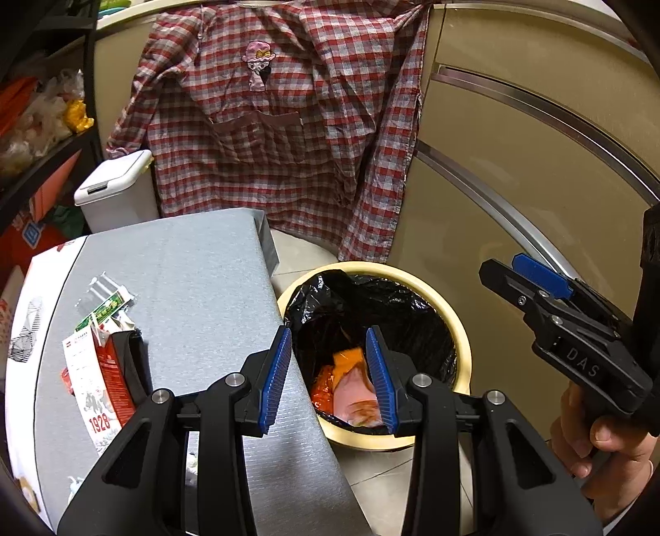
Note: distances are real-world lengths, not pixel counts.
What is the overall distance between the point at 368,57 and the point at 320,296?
18.44 inches

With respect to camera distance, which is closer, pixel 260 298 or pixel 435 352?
pixel 260 298

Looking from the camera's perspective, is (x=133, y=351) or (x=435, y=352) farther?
(x=435, y=352)

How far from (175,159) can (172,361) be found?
65.9cm

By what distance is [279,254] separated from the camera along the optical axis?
0.813 meters

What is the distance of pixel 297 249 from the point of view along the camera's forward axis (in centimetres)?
83.7

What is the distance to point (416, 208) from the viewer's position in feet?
1.646

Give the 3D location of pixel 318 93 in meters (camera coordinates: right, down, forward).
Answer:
(-0.026, -0.375, 0.451)

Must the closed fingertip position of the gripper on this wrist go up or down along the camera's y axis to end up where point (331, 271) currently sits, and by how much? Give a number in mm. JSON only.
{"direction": "up", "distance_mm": 32}

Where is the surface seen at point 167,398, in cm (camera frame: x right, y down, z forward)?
(-5.2, 4.2, 6.1)

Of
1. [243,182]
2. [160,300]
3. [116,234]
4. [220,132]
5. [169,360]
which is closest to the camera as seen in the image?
[169,360]

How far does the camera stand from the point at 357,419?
1.170ft

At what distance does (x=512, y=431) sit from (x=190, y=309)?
30.7 centimetres

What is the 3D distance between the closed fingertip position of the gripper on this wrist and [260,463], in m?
0.150

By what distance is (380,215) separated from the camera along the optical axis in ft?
1.868

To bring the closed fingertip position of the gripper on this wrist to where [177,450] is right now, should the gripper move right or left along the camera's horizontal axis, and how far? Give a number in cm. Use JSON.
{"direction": "left", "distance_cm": 4.6}

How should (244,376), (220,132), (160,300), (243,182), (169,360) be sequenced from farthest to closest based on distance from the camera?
(243,182)
(220,132)
(160,300)
(169,360)
(244,376)

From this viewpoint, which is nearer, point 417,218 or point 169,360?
point 169,360

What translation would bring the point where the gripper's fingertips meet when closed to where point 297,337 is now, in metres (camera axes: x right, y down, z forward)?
(-0.038, 0.045, 0.154)

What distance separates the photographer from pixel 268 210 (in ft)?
2.658

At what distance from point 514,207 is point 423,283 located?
0.623 ft

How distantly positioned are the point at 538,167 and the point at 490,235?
0.448 feet

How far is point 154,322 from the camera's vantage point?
9.51 inches

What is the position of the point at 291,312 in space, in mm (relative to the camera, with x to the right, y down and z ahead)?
(-46, 52, 297)

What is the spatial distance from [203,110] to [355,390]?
0.771 m

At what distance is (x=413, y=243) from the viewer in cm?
52.7

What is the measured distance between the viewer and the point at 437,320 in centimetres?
36.7
